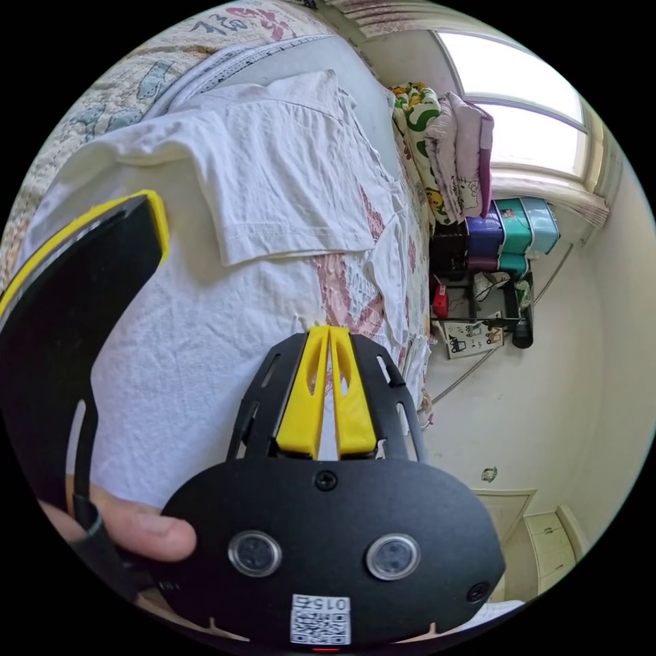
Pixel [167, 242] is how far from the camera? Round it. 8 centimeters
